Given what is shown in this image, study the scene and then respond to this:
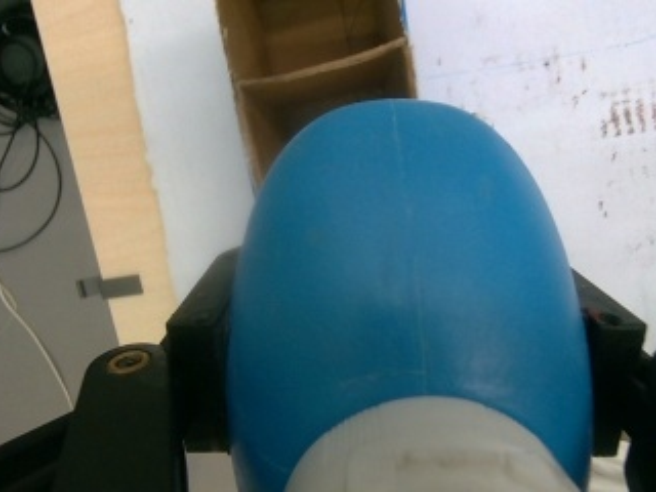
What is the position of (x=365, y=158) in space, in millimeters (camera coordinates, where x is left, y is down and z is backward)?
(-7, -15, -79)

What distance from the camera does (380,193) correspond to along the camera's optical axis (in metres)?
0.074

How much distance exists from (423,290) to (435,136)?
0.031m

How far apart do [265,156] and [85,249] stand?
3.294 ft

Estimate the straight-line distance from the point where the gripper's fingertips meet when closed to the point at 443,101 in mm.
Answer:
330

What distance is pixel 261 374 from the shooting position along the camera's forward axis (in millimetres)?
69

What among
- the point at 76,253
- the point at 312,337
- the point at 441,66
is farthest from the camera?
the point at 76,253

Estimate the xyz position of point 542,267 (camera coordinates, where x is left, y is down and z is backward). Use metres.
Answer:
(-0.036, 0.004, -0.073)

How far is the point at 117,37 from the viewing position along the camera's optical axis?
1.379ft

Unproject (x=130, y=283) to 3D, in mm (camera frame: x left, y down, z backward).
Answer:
(206, 40, -470)

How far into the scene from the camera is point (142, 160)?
0.440 metres

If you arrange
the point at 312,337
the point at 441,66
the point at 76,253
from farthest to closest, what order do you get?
the point at 76,253 → the point at 441,66 → the point at 312,337

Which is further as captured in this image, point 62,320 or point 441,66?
point 62,320

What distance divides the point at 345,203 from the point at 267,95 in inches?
9.55

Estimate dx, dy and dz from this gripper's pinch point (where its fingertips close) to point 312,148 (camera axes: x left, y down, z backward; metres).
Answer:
(0.016, -0.026, 0.029)

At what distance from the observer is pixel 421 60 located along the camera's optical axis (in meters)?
0.394

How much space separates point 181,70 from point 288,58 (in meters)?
0.103

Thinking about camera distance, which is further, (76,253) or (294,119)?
(76,253)

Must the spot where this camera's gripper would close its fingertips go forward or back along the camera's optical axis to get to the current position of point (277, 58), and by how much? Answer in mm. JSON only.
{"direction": "forward", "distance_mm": 285}

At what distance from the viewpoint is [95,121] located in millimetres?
439

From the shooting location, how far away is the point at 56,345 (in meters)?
1.171

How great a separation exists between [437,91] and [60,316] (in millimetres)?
1137

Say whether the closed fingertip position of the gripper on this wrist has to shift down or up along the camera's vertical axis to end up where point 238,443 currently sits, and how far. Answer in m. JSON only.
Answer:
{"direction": "down", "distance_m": 0.024}

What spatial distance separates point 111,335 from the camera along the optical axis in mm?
1149

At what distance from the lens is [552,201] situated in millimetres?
407

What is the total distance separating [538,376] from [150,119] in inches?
17.18

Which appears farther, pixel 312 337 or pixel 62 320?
pixel 62 320
